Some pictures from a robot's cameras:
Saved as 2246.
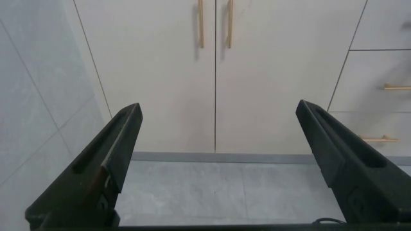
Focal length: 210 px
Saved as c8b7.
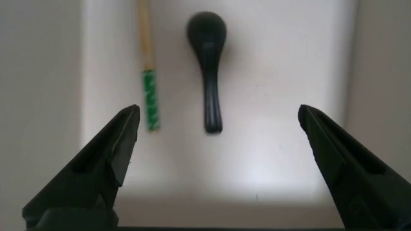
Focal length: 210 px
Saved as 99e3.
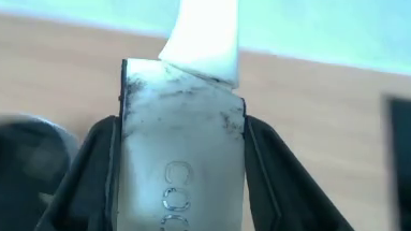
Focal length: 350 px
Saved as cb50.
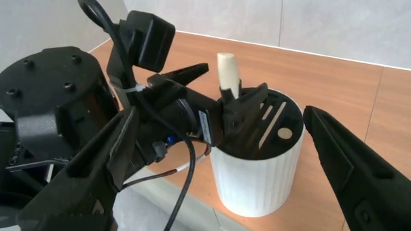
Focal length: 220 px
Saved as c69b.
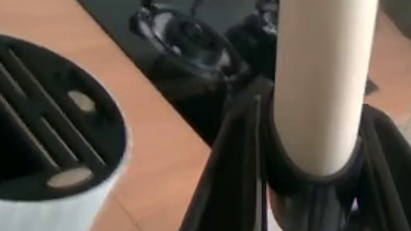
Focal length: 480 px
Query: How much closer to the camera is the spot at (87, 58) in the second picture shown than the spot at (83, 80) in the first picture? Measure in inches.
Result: 16.3
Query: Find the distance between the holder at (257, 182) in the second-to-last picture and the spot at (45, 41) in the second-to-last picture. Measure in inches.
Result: 37.7
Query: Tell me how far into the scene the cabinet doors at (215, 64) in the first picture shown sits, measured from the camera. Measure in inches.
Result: 26.3
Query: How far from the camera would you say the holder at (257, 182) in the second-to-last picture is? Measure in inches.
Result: 13.4
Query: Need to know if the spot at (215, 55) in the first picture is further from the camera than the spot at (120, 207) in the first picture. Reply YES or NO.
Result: NO.
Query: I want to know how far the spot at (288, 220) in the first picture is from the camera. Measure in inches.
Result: 31.0
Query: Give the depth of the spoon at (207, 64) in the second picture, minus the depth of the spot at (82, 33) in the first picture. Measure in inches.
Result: -14.5
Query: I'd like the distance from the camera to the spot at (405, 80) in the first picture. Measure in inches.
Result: 26.5
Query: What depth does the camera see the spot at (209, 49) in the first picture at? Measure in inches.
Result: 25.2
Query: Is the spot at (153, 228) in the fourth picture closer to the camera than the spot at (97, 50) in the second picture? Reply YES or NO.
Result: NO.
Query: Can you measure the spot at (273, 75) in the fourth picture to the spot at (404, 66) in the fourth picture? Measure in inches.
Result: 13.4
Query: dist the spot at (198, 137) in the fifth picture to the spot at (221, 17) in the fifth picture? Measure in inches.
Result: 16.5
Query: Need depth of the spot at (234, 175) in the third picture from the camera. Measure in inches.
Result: 5.0
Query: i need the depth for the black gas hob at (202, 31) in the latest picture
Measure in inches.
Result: 33.5
